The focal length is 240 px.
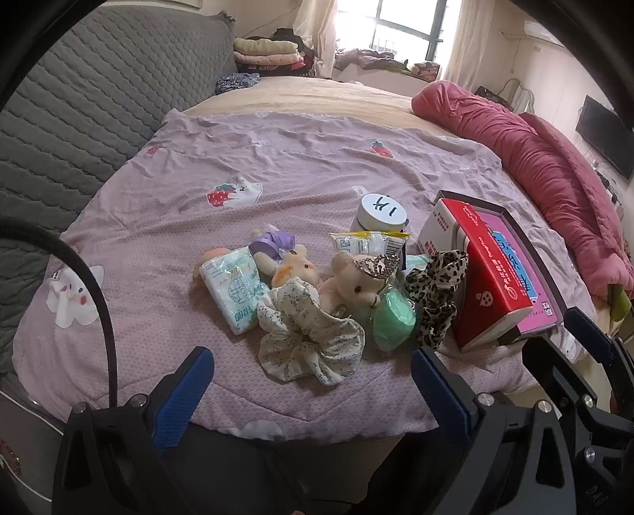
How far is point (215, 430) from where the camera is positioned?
0.620 ft

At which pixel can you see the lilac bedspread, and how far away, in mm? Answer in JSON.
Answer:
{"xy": [277, 166], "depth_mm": 443}

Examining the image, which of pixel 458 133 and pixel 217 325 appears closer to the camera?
pixel 217 325

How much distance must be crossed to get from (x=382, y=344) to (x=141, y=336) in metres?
0.251

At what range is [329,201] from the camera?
0.378m

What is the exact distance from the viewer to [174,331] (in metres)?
0.220

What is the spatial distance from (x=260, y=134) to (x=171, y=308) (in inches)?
19.35

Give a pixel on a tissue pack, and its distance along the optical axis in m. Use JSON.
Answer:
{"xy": [234, 293], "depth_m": 0.221}

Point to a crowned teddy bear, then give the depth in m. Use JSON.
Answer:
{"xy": [356, 285], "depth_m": 0.185}

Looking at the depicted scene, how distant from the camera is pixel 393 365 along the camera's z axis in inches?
9.17

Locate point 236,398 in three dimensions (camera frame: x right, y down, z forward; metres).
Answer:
(-0.073, 0.113, 0.198)

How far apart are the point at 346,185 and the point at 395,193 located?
0.316 feet

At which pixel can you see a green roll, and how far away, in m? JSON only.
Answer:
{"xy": [394, 321], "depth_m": 0.209}

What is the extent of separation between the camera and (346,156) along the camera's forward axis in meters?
0.500

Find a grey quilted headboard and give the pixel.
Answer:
(79, 118)

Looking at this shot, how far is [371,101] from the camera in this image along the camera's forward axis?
1.016 meters

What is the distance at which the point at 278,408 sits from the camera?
202mm

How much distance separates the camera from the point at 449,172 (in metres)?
0.527

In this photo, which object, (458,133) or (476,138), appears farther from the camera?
(458,133)

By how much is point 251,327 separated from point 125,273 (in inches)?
7.58

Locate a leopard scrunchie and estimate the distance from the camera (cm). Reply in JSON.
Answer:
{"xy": [436, 293], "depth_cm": 21.2}

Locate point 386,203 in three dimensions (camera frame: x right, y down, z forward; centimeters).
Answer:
(7.5, -7.5, 23.5)

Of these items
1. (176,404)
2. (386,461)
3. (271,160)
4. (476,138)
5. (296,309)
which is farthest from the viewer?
(476,138)
